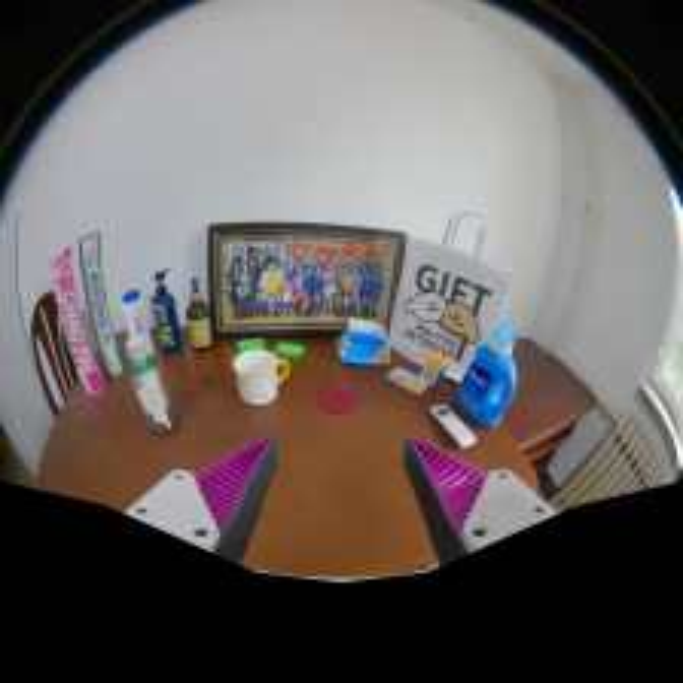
What's the camera's distance to the counter seen at (321, 489)? (in centimetres)
Answer:
40.2
is point (239, 486) more distant from the lens than point (513, 355)
Answer:
No
Which is nearest the camera out of point (544, 275) and point (349, 132)?
Answer:
point (349, 132)
Quick sanity check: point (288, 199) more than 100 cm out from the camera?
Answer:
No
What is the true 3D distance from the counter seen at (321, 489) to point (184, 446)? (in centimetres)
Answer:
27.6
Estimate depth: point (477, 294). (in centimetres)
Answer:
59.6
What is the depth value of point (184, 446)? (in centimetres)
Answer:
41.9
What is the distance between point (349, 132) and point (544, 275), measured point to point? (in centimetres)
Answer:
116.9
